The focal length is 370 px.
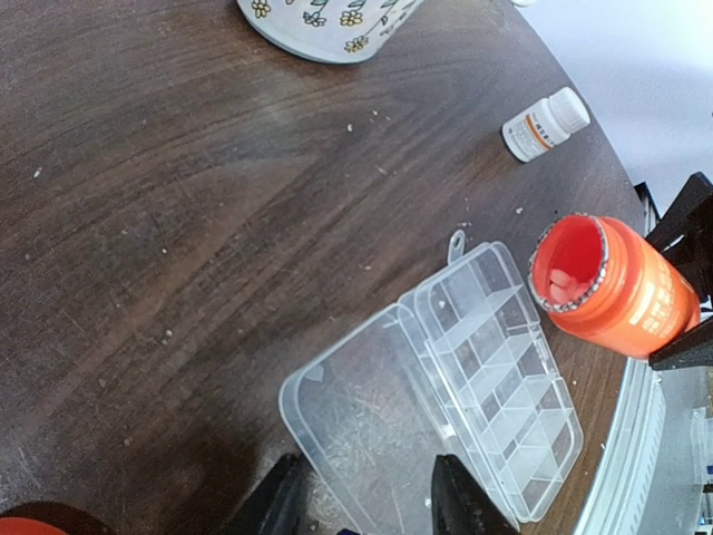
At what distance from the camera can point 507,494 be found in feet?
0.501

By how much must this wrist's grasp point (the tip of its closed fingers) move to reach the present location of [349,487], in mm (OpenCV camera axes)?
(-7, 20, 24)

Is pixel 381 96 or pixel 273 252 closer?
pixel 273 252

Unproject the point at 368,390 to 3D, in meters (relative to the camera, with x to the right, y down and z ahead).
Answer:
(0.001, 0.040, 0.132)

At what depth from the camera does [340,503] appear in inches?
4.50

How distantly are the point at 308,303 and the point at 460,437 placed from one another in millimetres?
87

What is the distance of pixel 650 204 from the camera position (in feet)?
1.625

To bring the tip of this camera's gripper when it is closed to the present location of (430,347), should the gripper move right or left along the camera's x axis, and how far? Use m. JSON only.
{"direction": "right", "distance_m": 0.024}

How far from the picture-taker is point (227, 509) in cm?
9.5

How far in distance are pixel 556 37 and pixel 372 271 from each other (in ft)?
1.822

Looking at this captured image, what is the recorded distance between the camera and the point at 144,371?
0.309ft

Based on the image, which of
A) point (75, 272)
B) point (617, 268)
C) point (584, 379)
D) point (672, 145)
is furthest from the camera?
point (672, 145)

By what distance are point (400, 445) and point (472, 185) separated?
0.144 meters

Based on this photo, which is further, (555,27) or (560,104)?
(555,27)

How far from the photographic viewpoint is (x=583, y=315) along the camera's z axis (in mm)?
126

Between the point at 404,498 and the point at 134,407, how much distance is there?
102 mm

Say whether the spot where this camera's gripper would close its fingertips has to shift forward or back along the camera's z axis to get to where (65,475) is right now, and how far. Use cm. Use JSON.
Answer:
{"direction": "back", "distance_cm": 2.1}

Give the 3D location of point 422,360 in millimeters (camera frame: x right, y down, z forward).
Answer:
(22, 32, 145)

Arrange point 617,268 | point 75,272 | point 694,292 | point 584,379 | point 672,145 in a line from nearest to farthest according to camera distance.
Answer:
1. point 75,272
2. point 617,268
3. point 694,292
4. point 584,379
5. point 672,145

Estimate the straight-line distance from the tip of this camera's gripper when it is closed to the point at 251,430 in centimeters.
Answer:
4.0

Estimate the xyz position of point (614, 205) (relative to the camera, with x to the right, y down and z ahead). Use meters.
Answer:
(0.284, -0.084, 0.360)

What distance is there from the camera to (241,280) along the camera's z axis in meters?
0.119

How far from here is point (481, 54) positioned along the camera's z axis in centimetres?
27.5

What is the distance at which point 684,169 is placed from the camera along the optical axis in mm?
430

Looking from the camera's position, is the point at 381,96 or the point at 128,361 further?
the point at 381,96

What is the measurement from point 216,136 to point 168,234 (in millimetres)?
43

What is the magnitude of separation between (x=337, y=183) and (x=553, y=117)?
161 mm
